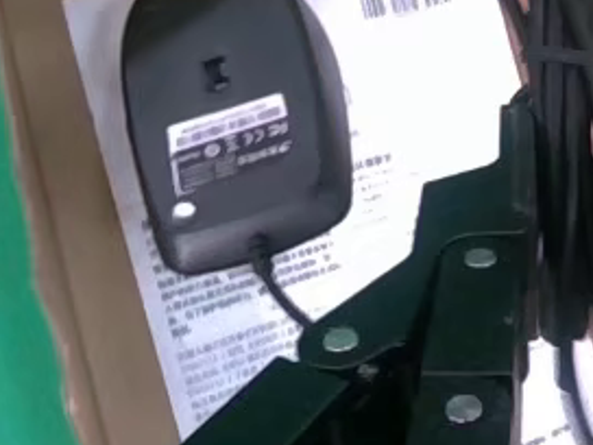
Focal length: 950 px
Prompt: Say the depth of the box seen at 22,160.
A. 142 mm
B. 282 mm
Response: B.

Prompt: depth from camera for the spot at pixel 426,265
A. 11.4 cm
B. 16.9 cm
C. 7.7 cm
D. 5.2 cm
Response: A.

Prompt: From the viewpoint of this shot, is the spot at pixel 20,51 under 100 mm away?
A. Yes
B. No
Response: B.

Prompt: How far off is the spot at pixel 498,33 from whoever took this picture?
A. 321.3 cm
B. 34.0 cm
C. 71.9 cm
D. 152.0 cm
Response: B.

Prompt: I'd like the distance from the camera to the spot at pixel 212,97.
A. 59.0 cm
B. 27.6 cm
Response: B.

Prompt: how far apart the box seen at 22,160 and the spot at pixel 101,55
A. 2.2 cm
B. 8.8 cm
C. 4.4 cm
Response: C.

